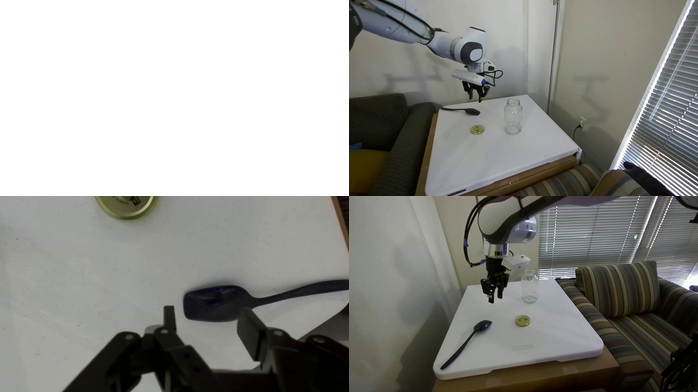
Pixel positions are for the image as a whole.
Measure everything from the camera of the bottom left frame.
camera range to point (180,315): 0.30 m
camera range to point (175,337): 0.12 m
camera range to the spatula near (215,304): 0.29 m
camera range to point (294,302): 0.33 m
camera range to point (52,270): 0.24 m
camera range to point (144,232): 0.25 m
